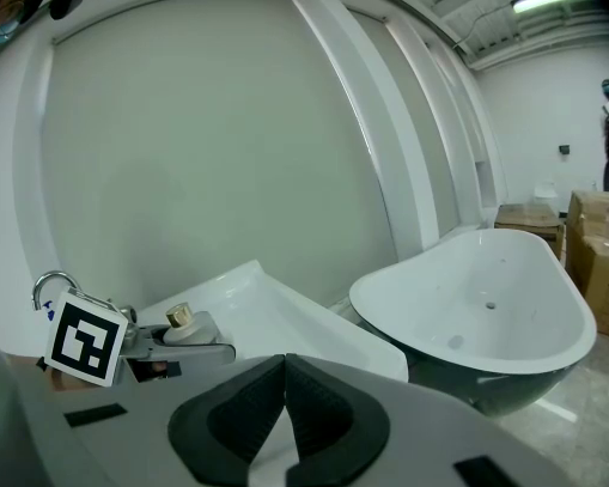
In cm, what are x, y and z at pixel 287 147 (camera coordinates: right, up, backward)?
(-6.6, 41.6, -74.6)

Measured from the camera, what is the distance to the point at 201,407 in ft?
0.131

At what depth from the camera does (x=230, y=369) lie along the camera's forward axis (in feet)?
0.235

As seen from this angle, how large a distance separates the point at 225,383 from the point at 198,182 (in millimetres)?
704

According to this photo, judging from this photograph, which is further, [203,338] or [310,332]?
[310,332]

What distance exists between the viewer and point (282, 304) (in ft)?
0.999

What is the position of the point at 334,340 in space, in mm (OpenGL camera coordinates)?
(34, -102, -176)

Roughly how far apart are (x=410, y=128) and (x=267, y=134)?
77.5 centimetres

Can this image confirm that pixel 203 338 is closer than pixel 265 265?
Yes

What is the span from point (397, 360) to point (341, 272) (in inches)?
29.93

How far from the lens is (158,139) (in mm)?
517

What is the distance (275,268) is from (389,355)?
624mm

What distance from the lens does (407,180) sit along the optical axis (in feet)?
2.883

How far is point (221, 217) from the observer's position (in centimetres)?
63.2

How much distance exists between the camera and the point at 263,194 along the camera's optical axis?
703mm

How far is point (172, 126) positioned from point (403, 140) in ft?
3.442

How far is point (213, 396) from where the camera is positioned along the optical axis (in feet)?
0.155

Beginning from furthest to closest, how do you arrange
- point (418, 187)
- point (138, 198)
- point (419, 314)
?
point (418, 187) → point (419, 314) → point (138, 198)

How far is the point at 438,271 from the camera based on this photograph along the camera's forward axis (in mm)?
803

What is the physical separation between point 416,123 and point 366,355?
1657mm

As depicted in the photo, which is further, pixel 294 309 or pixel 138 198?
pixel 138 198

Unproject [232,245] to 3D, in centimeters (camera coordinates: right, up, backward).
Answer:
(-27.0, -0.6, -64.9)

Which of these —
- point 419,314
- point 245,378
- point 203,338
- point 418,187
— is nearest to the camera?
point 245,378
